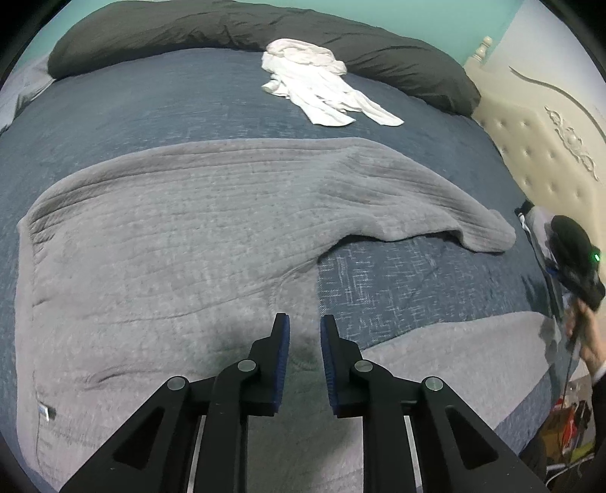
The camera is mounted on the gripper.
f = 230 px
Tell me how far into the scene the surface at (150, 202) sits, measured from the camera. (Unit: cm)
Close to 19.3 cm.
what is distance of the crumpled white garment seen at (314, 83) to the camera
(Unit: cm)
Approximately 44.5 cm.
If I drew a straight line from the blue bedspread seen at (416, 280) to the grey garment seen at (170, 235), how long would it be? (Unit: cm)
27.6 cm or so.
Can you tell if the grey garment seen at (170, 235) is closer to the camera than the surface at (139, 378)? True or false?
false
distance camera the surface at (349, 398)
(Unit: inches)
It's about 2.6 in away.
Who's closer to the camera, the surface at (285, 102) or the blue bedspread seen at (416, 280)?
That would be the blue bedspread seen at (416, 280).
